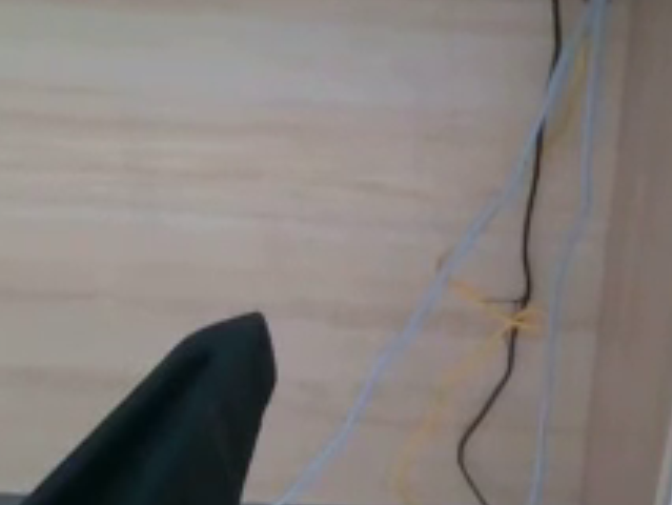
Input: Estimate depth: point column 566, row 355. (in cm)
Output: About 105.2 cm from the camera.
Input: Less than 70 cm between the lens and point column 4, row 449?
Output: No.
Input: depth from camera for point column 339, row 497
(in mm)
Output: Roughly 1272 mm.
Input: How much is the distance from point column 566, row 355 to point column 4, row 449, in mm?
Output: My estimate is 664 mm.
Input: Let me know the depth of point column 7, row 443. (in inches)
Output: Estimated at 51.7 in.
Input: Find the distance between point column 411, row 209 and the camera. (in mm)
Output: Maybe 984 mm.
